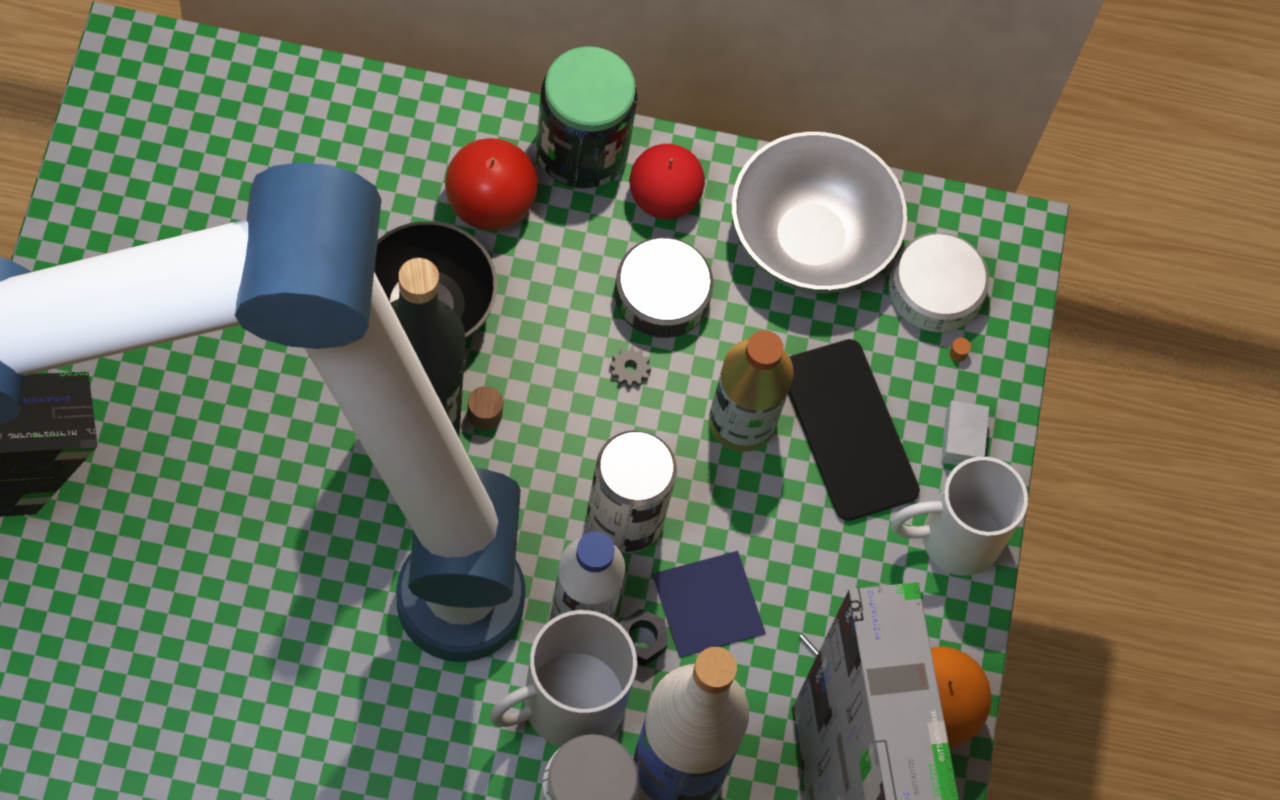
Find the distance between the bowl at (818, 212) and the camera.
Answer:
2.41 m
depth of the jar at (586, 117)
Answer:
2.30 m
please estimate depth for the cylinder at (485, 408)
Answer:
2.29 m
